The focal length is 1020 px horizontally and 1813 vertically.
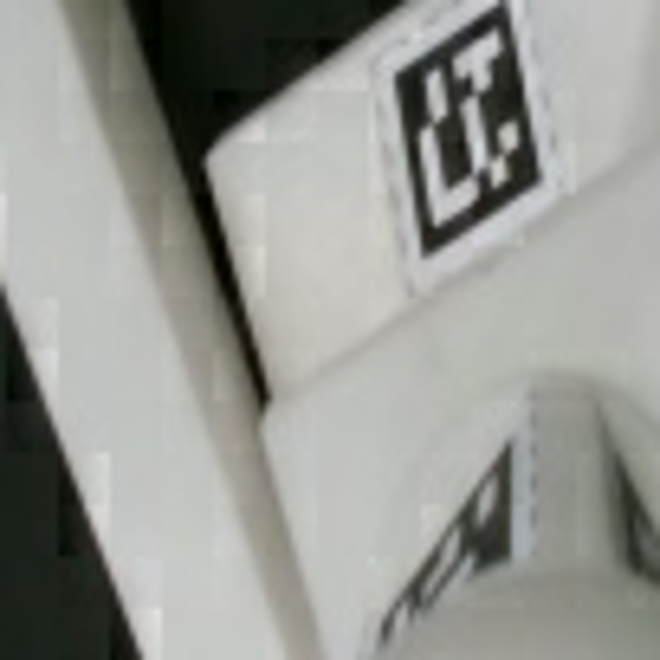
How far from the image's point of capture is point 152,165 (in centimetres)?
16.4

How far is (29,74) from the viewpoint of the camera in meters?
0.155

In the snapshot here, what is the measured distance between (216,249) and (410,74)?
0.126 ft

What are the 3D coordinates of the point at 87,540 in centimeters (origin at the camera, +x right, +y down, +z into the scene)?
(-4.4, 2.2, 19.6)

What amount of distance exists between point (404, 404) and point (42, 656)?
0.101 metres

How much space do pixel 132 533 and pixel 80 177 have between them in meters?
0.031

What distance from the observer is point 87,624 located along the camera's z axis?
0.198m

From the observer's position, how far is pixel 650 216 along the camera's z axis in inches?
4.68

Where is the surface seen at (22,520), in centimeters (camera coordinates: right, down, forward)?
(-5.5, 2.0, 19.6)

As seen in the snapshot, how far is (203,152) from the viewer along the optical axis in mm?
183

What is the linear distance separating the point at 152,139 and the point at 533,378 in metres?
0.070

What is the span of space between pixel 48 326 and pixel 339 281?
45 mm

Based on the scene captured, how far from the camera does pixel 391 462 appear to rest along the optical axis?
0.418 ft

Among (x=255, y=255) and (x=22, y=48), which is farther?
(x=255, y=255)

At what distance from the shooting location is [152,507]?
16.3 cm

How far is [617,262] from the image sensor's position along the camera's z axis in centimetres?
12.0

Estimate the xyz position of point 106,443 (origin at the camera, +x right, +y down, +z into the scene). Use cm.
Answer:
(-3.3, 1.0, 16.2)

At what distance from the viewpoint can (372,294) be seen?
0.171 meters
